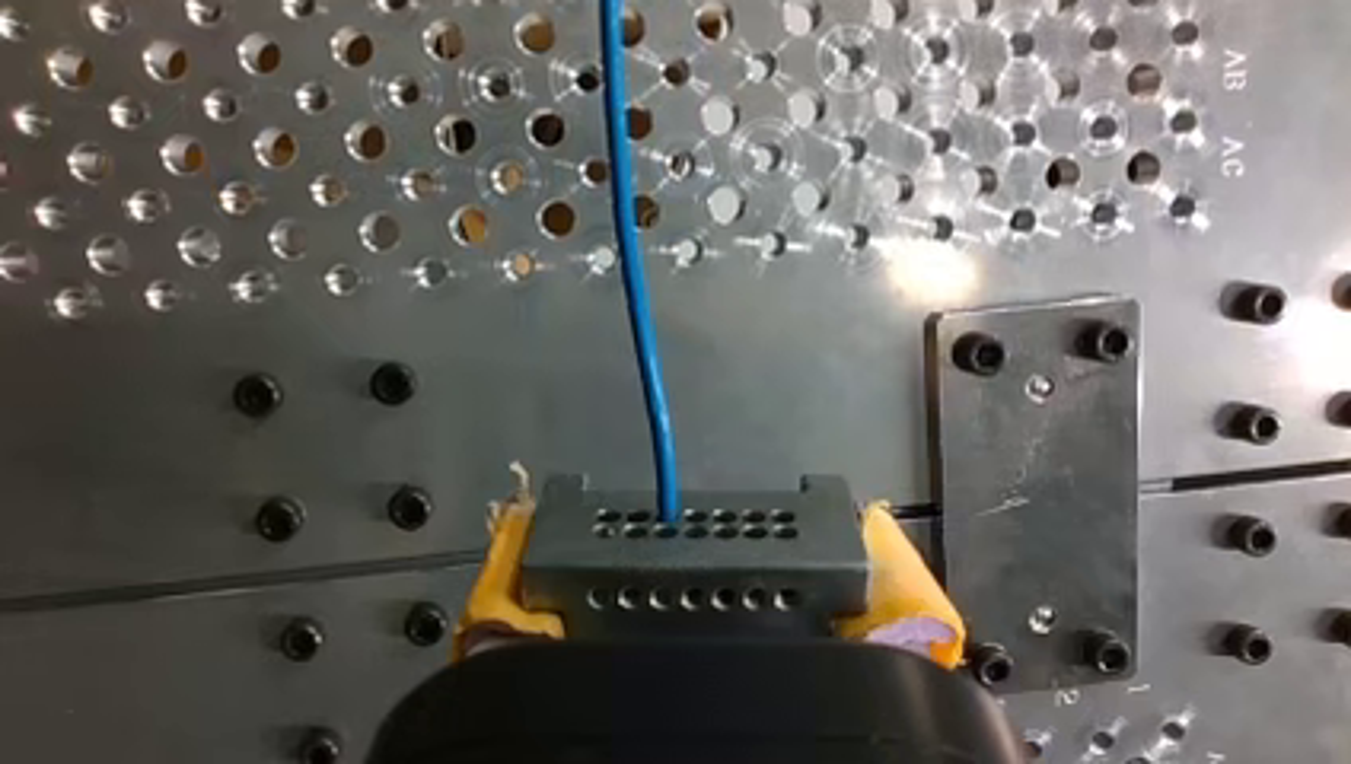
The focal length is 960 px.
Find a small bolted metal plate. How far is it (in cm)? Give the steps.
Position in the image: (1033, 415)
Edges: (1033, 307), (1033, 689)
Apparent span = 689 - 307 = 382 px
True span ≈ 9.9 cm
Depth = focal length * true span / apparent span = 960 * 9.9 / 382 = 24.9 cm
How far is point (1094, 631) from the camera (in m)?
0.247
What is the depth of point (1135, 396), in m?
0.235
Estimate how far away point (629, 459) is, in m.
0.234
